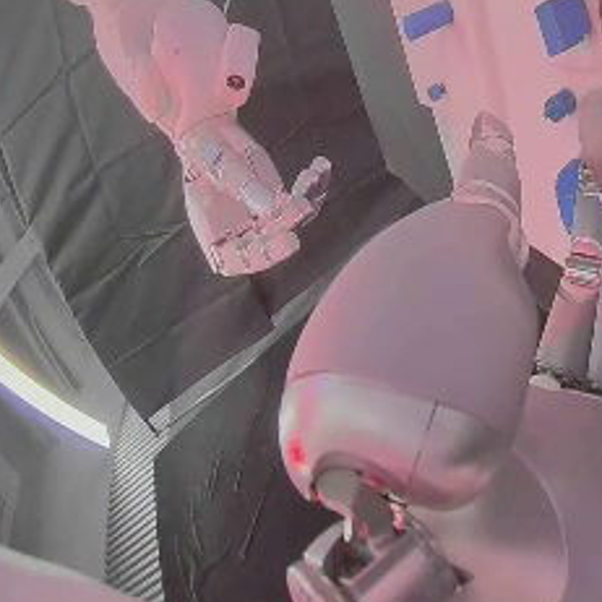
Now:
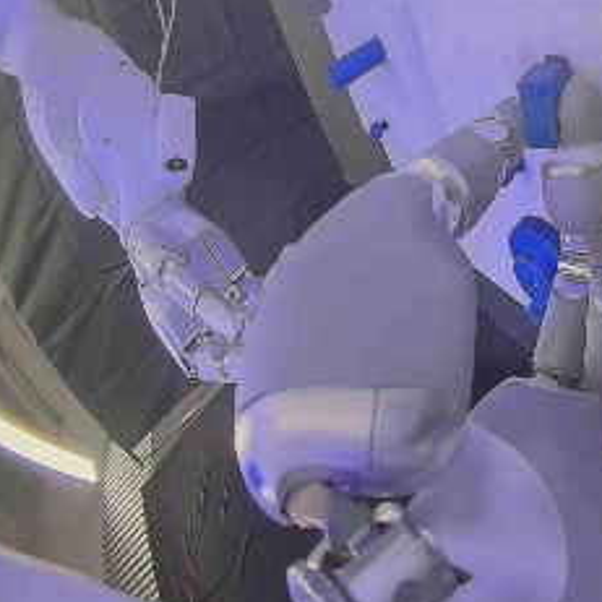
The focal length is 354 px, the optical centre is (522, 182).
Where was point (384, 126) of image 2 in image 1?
[441, 89]
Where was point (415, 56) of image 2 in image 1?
[480, 15]
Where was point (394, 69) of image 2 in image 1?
[460, 27]
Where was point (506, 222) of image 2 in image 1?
[553, 167]
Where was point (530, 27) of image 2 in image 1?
out of view
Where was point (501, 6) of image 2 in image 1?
out of view
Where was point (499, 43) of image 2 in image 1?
out of view
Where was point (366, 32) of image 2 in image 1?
out of view
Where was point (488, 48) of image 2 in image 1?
out of view
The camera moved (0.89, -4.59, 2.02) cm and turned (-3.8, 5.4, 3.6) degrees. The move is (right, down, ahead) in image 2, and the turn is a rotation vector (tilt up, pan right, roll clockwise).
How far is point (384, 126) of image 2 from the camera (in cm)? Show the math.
Match in image 1: (441, 89)
Lens distortion: too large to triangulate
Depth ≈ 29.0 cm
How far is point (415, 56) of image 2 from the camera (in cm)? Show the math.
Match in image 1: (480, 15)
Lens distortion: too large to triangulate
Depth ≈ 21.4 cm
